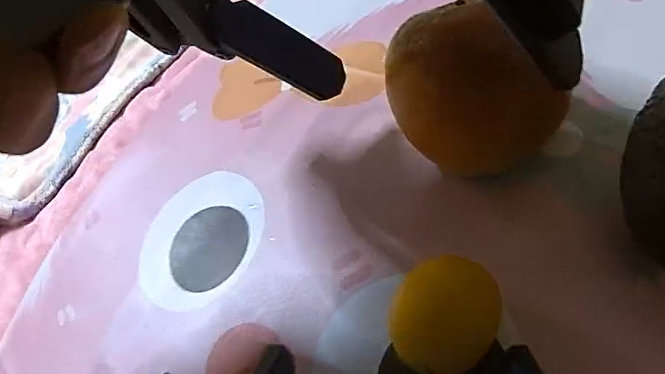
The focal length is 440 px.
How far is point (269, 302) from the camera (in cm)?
15.7
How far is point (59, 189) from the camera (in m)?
0.445
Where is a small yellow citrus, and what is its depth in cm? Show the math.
Position in the image: (445, 313)
Edges: (418, 371), (472, 261)
Span in the image = √((472 − 418)² + (371 − 261)²) = 123 px
Real span ≈ 3.3 cm
Distance = focal length × real span / span in the image = 440 × 3.3 / 123 = 11.8 cm
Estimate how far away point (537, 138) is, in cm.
14.2
